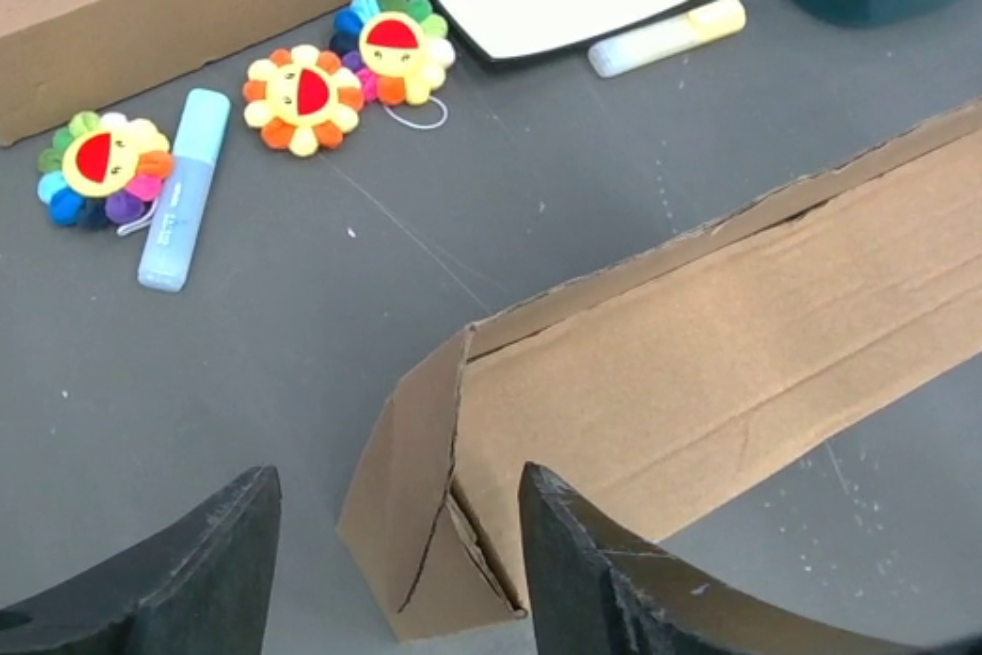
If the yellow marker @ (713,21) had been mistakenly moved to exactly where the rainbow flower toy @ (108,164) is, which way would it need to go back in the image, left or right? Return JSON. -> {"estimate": "right"}
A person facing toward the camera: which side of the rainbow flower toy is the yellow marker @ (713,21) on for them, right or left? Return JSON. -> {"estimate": "left"}
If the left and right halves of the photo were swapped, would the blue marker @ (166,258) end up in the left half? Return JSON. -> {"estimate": "no"}
